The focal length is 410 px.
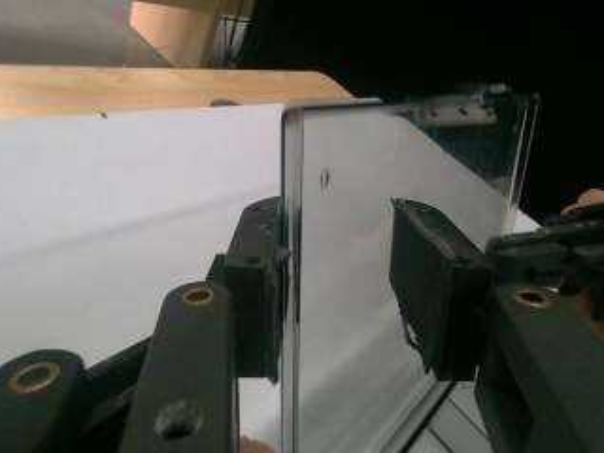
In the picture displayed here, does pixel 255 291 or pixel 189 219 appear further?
pixel 189 219

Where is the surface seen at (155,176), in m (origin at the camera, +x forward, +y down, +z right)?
(0.272, -0.034, -0.098)

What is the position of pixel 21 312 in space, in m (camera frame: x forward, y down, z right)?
(0.173, 0.037, -0.121)

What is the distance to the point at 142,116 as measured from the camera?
0.315 m

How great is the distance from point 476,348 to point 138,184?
0.235 meters

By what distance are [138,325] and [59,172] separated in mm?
114

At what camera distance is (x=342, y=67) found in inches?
45.12

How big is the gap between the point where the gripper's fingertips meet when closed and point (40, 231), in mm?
170

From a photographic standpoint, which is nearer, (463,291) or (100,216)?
(463,291)

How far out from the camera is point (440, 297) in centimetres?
7.7

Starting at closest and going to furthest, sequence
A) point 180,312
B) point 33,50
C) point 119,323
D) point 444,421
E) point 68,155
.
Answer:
1. point 180,312
2. point 119,323
3. point 444,421
4. point 68,155
5. point 33,50

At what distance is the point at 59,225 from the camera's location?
0.699ft

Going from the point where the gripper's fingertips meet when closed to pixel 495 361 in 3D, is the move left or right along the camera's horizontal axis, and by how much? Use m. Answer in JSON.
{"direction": "right", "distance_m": 0.024}

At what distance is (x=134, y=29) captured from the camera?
1.814 m

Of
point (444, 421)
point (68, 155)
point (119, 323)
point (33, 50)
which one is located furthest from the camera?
point (33, 50)

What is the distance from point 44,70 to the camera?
13.18 inches

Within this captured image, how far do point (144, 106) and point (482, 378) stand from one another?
0.357 m

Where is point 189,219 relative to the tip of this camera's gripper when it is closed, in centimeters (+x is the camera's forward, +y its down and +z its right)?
(14.4, -1.1, -7.9)

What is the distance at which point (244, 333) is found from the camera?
0.254 ft

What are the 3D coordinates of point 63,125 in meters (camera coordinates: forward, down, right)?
(0.268, -0.068, -0.160)

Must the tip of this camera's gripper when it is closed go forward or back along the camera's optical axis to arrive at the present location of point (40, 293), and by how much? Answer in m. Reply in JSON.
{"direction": "forward", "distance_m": 0.070}

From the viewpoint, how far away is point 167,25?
5.357ft

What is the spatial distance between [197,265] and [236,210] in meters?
0.061

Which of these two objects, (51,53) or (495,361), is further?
(51,53)

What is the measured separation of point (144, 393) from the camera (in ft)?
0.163

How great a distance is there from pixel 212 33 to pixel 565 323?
65.19 inches

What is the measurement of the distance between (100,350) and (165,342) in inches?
5.51
